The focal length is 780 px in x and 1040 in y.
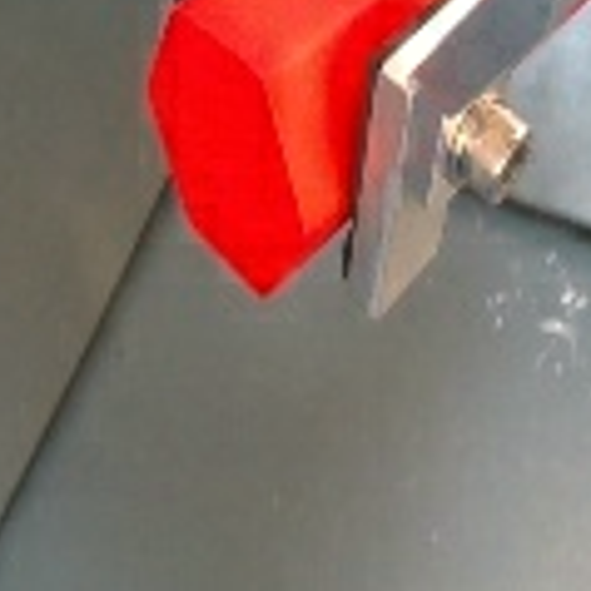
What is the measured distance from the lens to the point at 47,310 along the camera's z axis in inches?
11.42

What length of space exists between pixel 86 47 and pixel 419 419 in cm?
17.6

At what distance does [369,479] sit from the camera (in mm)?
294

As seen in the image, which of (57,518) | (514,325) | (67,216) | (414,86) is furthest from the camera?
(514,325)

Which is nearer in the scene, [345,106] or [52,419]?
[345,106]

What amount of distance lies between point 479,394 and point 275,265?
0.202m

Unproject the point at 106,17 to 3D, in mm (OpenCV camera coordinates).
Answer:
(-80, -88, 328)

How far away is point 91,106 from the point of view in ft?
1.040

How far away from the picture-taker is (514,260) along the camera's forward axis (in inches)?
13.80

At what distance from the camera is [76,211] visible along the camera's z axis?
0.306 meters

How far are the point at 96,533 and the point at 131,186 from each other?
0.114 meters

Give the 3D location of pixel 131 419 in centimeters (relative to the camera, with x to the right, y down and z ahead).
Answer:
(-6.4, 3.6, 29.7)

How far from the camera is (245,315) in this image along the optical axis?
0.325 meters

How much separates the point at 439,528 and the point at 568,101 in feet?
0.516

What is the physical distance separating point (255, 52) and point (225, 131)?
1.2 centimetres

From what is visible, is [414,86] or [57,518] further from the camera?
[57,518]

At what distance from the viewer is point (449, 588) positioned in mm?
277

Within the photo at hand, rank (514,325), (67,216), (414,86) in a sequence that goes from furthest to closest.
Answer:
(514,325)
(67,216)
(414,86)

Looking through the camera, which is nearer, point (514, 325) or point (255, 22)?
point (255, 22)

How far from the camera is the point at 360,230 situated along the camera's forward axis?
130 mm

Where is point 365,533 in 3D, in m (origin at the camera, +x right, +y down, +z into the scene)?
(0.025, 0.065, 0.284)

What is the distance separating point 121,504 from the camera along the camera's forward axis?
281 millimetres

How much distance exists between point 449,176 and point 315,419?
195 mm
